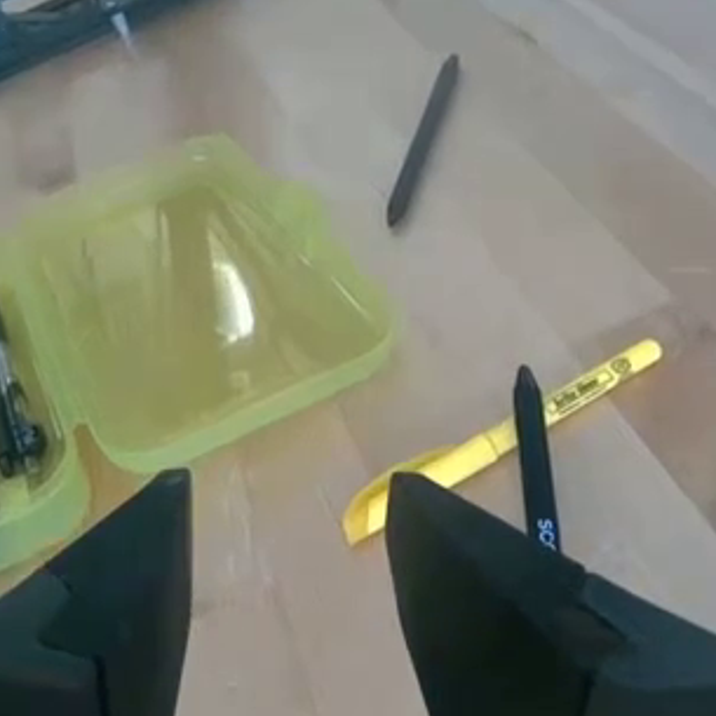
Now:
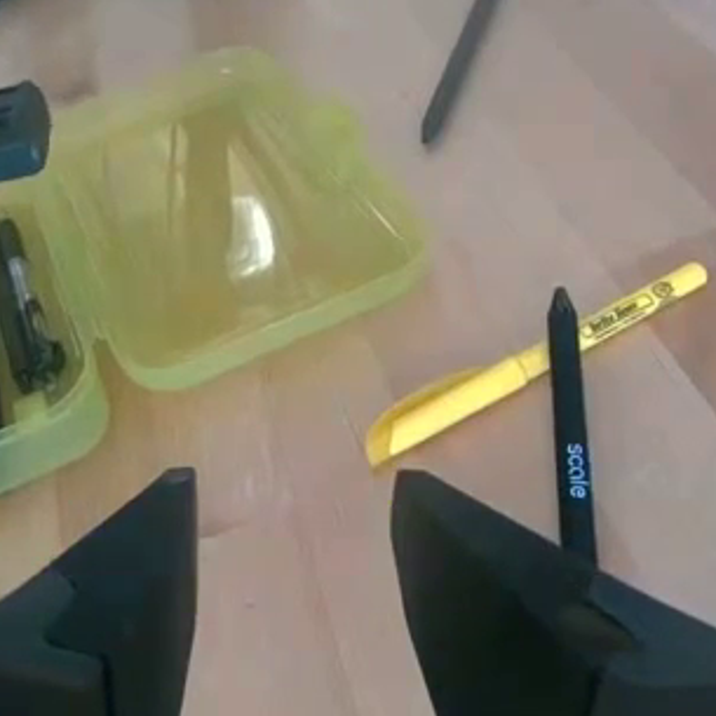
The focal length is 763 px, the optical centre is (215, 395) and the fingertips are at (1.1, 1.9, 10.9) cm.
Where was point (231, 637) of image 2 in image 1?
out of view
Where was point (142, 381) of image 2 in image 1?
[123, 464]
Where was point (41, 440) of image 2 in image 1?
[22, 525]
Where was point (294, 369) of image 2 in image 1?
[272, 450]
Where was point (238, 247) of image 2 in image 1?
[218, 328]
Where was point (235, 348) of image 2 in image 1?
[215, 430]
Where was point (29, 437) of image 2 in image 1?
[10, 523]
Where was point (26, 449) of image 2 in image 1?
[8, 535]
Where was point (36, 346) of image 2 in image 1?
[18, 429]
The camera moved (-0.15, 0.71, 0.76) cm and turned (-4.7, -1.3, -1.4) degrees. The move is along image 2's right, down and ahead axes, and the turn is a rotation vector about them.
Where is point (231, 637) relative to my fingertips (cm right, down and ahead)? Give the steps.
Same point in image 1: out of view, so can't triangulate
Depth by eye ≈ 25.4 cm
Right of the camera = (x − centre x) × depth / focal length = (231 − 215) × 25.4 / 763 = 0.5 cm
Down from the camera = (y − centre y) × depth / focal length = (637 − 395) × 25.4 / 763 = 8.1 cm
From the fingertips = (right, down, depth) − fingertips = (0.5, 8.1, 25.4) − (1.1, 1.9, 10.9) = (-0.6, 6.2, 14.5) cm
If I closed now, would that point be between the fingertips? no
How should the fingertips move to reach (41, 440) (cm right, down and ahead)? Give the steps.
Same point in image 1: (22, 525)
Lens distortion: small
With the camera's turn undone = (22, 525) rotated by (4.7, 1.3, 1.4) degrees = (40, 456)
Disparity in y = 456 − 440 = 16 px
Pixels from centre = 456 − 395 = 61 px
Depth = (focal length × move down − pixels from centre × move ahead) / disparity = (763 × 0.71 − 61 × 0.76) / 16 = (541.73 − 46.36) / 16 = 495.37 / 16 = 31.0 cm
Right of the camera = (x − centre x) × depth / focal length = (41 − 215) × 31.0 / 763 = -7.1 cm
Down from the camera = (y − centre y) × depth / focal length = (440 − 395) × 31.0 / 763 = 1.8 cm
From the fingertips = (right, down, depth) − fingertips = (-7.1, 1.8, 31.0) − (1.1, 1.9, 10.9) = (-8.2, -0.1, 20.1) cm
If I closed now, would that point be between the fingertips? no
